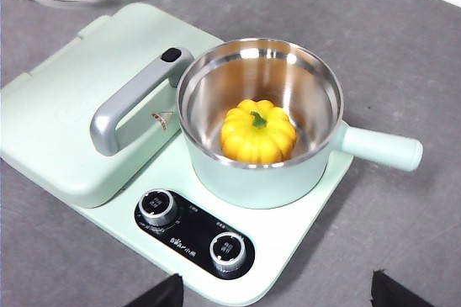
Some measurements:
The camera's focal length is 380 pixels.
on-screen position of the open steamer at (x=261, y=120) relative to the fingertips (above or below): Above.
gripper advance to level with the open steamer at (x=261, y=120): 27 centimetres.
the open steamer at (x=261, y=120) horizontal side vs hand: Left.
